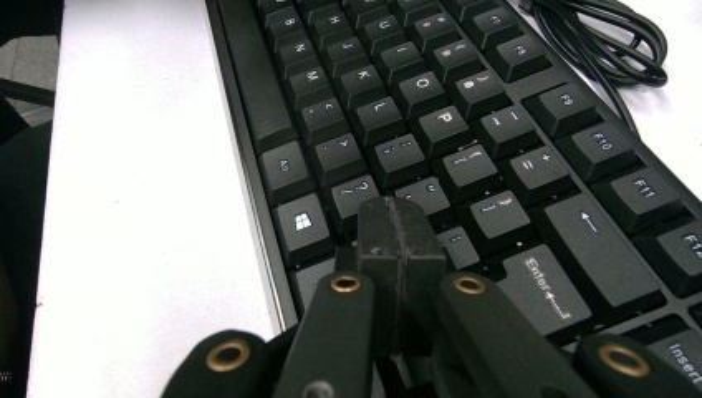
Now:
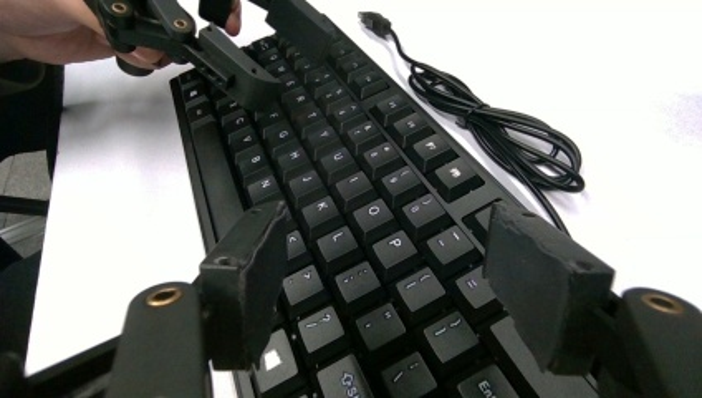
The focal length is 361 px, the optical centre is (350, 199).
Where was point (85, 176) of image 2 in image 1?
[96, 35]
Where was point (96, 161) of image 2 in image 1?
[108, 20]
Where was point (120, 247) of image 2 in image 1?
[137, 110]
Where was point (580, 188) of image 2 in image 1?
[661, 81]
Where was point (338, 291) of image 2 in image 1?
[377, 160]
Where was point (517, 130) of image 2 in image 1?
[592, 15]
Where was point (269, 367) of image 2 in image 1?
[298, 228]
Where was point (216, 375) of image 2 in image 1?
[239, 238]
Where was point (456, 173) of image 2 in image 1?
[520, 50]
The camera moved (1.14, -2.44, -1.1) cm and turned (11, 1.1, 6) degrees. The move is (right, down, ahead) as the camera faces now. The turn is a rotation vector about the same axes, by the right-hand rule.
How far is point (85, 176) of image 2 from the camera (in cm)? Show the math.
Same point in image 1: (96, 35)
Lens distortion: small
Without the rotation = (96, 35) rotated by (-11, -1.1, -6) degrees = (89, 137)
Disparity in y = 137 - 176 = -39 px
Pixels from centre = 137 - 199 = -62 px
Depth = (focal length × move down - pixels from centre × move ahead) / disparity = (361 × (-2.44) - (-62) × (-1.1)) / (-39) = (-880.84 - 68.2) / (-39) = -949.04 / (-39) = 24.3 cm
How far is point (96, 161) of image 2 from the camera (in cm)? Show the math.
Same point in image 1: (108, 20)
Lens distortion: small
Without the rotation = (108, 20) rotated by (-11, -1.1, -6) degrees = (101, 122)
Disparity in y = 122 - 161 = -39 px
Pixels from centre = 122 - 199 = -77 px
Depth = (focal length × move down - pixels from centre × move ahead) / disparity = (361 × (-2.44) - (-77) × (-1.1)) / (-39) = (-880.84 - 84.7) / (-39) = -965.54 / (-39) = 24.8 cm
